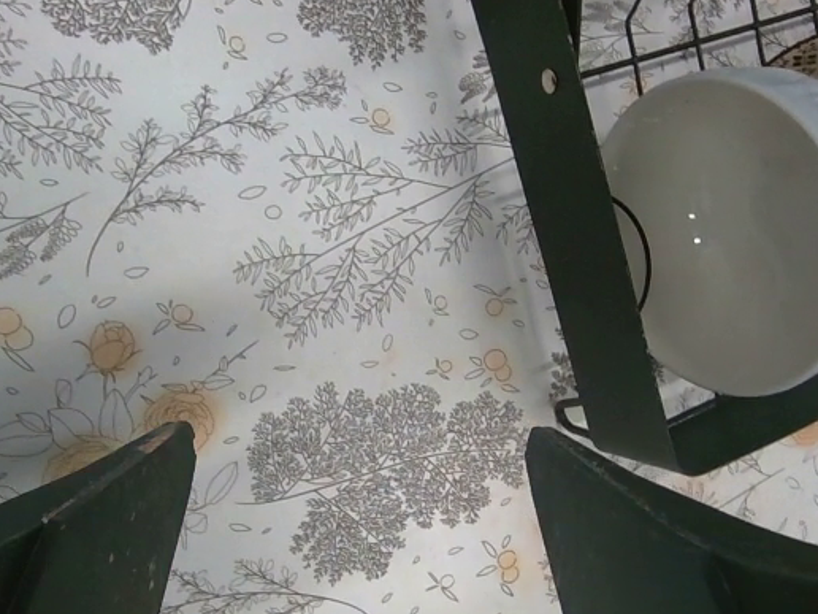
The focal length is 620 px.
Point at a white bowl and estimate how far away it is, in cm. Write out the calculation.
Position in the image: (749, 168)
Edges: (743, 69), (743, 395)
Size in the image = 395 - 69 = 326 px
Physical size ≈ 11.4 cm
Depth = focal length * physical size / size in the image = 620 * 11.4 / 326 = 21.7 cm
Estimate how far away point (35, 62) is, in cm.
22.7
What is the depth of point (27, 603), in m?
0.078
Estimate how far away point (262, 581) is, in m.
0.265
